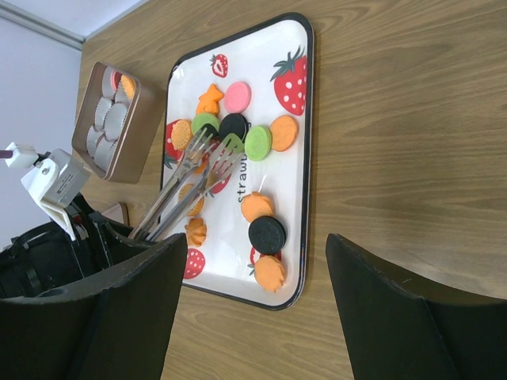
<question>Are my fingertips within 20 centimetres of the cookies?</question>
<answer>No.</answer>
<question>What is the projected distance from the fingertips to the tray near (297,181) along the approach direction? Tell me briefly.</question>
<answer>Looks like 15.5 centimetres.</answer>
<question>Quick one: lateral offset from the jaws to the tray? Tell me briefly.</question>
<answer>Around 4.8 centimetres right.</answer>
